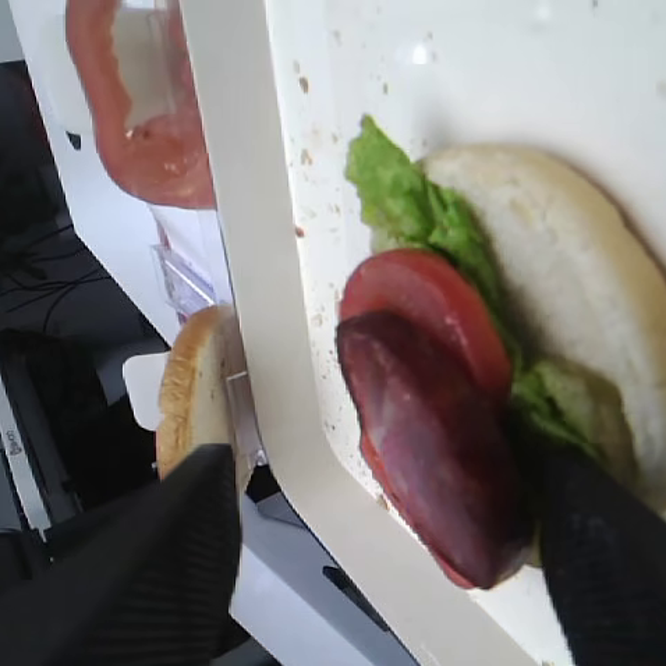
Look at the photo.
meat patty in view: true
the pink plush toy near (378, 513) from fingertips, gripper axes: not in frame
